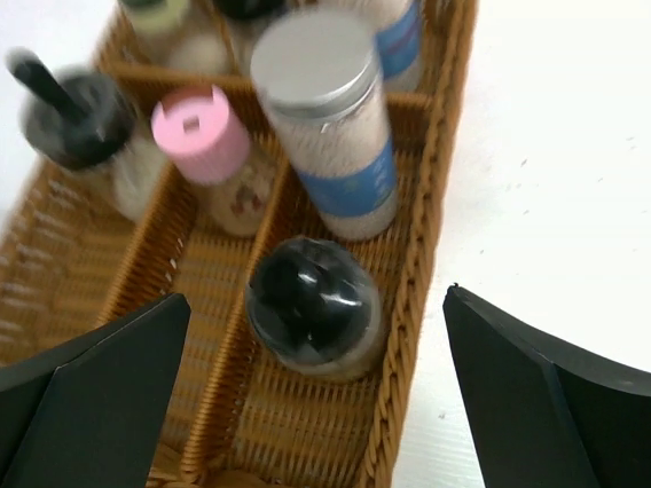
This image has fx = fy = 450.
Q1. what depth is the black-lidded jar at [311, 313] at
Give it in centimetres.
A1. The camera is 18.8 cm from the black-lidded jar at [311, 313].

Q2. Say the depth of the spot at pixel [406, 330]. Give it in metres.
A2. 0.247 m or so.

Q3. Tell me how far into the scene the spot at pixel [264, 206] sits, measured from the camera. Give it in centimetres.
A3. It's 31.2 cm away.

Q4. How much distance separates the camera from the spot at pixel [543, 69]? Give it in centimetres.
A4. Depth: 35.7 cm.

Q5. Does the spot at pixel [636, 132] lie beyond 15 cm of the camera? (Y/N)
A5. Y

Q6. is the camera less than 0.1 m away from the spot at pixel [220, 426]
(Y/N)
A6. N

